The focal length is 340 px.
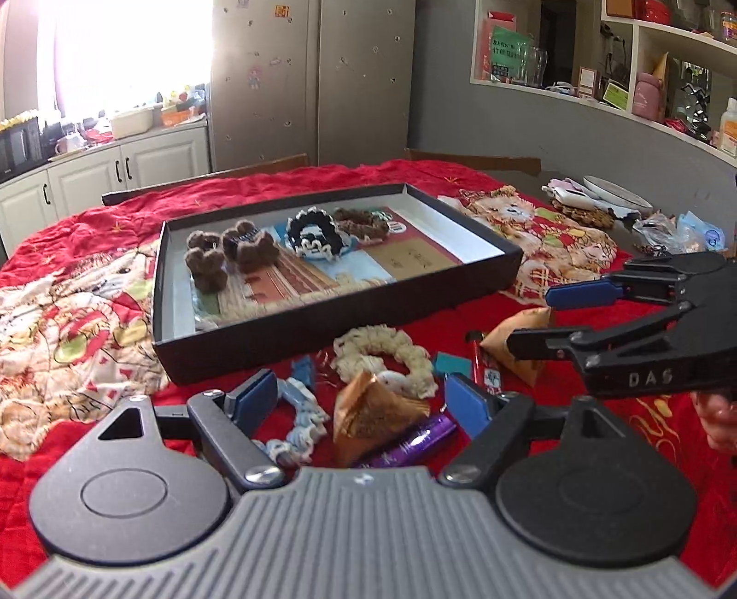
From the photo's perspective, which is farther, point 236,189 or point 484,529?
point 236,189

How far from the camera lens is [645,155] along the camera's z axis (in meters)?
0.663

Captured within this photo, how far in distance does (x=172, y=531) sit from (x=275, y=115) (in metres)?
1.461

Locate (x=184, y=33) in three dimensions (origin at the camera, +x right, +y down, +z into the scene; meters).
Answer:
(-1.052, -1.513, 1.361)

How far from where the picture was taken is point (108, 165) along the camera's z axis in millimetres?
1251

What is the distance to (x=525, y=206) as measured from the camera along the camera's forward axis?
0.528 meters

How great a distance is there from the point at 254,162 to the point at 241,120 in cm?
19.4

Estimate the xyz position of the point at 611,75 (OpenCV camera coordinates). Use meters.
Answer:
(1.601, -1.409, 1.444)

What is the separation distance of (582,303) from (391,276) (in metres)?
0.174

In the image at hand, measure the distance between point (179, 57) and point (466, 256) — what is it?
2.088m

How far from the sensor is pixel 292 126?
50.99 inches

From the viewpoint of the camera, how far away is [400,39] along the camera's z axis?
125.9 centimetres

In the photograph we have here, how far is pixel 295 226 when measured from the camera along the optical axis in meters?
0.354

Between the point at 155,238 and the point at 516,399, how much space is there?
1.460 feet

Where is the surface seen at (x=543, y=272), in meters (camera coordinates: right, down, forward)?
(0.200, -0.023, 0.346)

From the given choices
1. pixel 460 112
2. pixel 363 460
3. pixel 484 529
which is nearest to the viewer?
pixel 484 529

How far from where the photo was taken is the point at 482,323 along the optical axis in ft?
0.909

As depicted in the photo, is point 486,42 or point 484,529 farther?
point 486,42

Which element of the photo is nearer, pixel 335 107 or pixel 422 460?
pixel 422 460

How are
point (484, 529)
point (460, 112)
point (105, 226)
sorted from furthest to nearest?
point (460, 112), point (105, 226), point (484, 529)

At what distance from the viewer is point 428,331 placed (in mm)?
267

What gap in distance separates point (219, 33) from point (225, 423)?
1.428 meters

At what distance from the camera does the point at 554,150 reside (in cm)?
95.5
